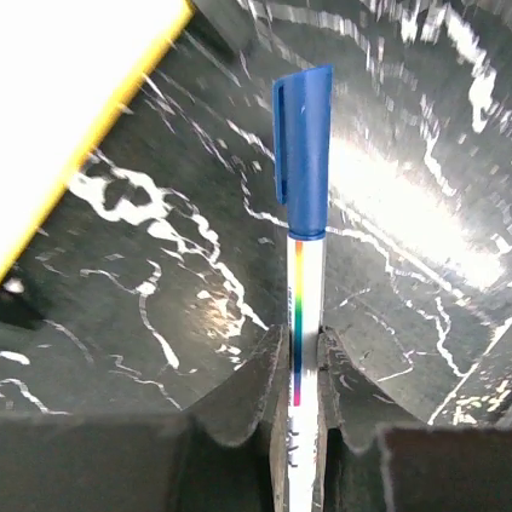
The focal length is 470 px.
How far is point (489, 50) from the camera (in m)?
0.198
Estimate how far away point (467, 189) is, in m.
0.210
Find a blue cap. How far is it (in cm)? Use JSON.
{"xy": [301, 95], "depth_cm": 11.5}
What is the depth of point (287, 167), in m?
0.127
